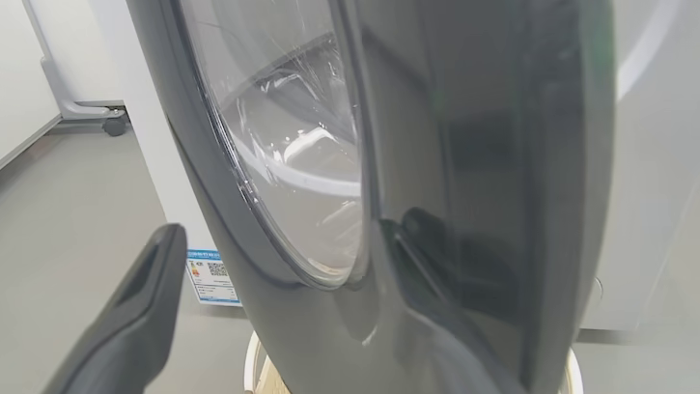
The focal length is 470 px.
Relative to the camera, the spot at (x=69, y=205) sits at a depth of 98.0cm.
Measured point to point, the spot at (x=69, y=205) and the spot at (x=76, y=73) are 47.0cm apart.
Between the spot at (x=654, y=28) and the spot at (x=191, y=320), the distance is 66.1cm.
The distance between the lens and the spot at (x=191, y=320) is 70.7cm.
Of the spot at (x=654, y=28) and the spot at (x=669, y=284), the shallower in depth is the spot at (x=654, y=28).
